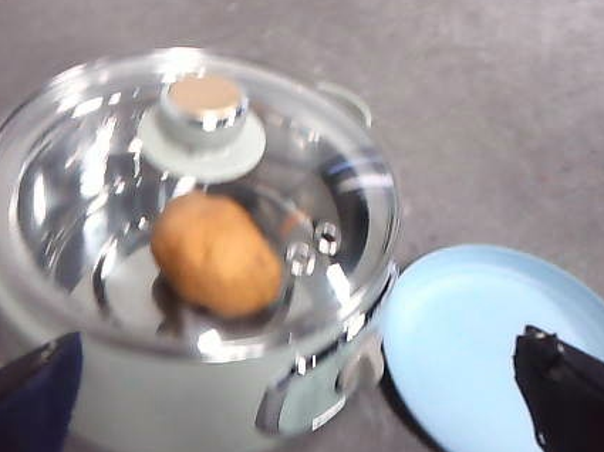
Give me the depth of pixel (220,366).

Somewhere near 30.7 cm.

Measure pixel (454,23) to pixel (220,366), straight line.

roughly 67.0 cm

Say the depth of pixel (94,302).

Close to 41.7 cm.

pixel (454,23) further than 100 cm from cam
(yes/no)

No

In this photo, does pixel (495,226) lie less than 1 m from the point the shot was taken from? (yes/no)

Yes

